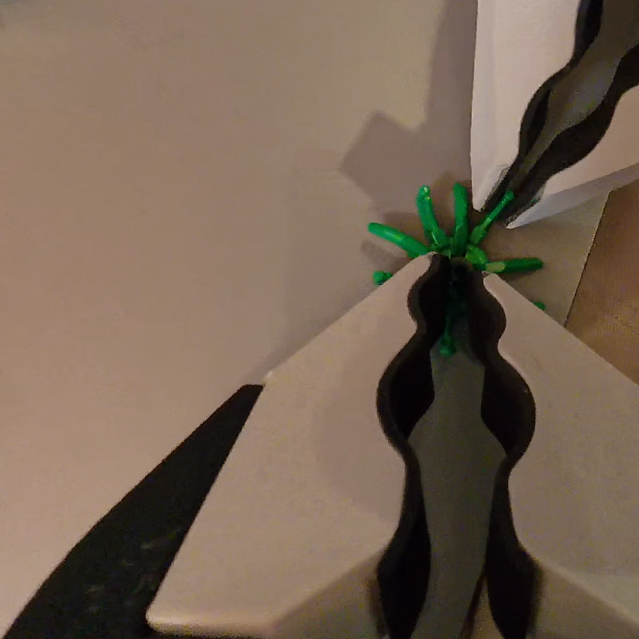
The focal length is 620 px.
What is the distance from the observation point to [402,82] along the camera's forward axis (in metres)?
0.162

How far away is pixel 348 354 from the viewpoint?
10.5 cm

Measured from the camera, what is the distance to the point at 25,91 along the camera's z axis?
15.9cm

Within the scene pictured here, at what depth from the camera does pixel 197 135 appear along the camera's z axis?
0.159m

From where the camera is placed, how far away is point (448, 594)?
0.483 ft

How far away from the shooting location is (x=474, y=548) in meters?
0.149

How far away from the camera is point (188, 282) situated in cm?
15.5

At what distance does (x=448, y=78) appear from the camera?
0.162 metres

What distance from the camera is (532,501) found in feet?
0.240

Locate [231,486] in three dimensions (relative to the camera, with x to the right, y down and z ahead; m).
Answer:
(-0.010, 0.022, 0.084)
